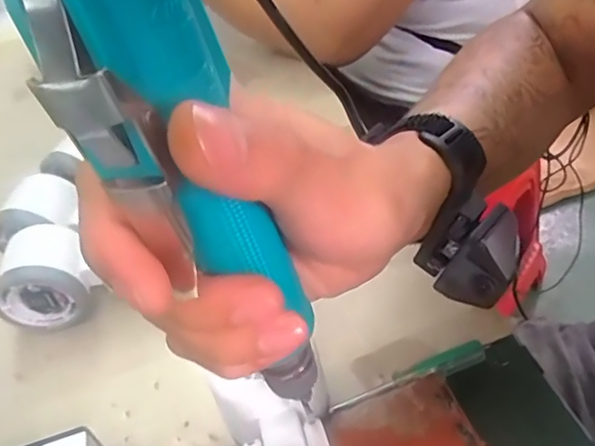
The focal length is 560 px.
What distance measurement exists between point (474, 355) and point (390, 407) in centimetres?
7.1

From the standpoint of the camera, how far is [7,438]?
0.347 m

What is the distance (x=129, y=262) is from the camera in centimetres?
15.1

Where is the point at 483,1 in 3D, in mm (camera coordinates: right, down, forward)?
(220, -262, 650)

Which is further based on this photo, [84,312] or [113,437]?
[84,312]

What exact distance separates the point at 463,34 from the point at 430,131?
49.1 cm

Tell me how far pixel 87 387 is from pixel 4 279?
8.7 cm

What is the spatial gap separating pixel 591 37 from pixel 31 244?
0.384m

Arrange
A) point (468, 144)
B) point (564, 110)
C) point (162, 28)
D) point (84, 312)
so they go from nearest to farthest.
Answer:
point (162, 28), point (468, 144), point (564, 110), point (84, 312)

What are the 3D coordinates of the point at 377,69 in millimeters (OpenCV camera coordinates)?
(106, -202, 733)

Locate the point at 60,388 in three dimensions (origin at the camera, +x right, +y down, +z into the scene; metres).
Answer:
(-0.151, 0.106, 0.366)

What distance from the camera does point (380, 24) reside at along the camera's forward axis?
0.567 meters

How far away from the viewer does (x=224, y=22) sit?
1.956 feet

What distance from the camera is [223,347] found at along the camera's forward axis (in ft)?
0.578

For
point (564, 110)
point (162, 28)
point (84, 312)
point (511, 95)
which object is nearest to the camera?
point (162, 28)

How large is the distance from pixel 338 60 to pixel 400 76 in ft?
0.571

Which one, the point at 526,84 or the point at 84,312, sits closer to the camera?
the point at 526,84

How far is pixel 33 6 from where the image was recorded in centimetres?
11.8

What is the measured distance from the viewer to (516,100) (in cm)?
31.7

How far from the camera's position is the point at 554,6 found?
0.337m

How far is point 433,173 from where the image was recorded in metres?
0.240

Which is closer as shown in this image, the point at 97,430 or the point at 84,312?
the point at 97,430

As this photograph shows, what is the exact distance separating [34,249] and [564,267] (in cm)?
114.1
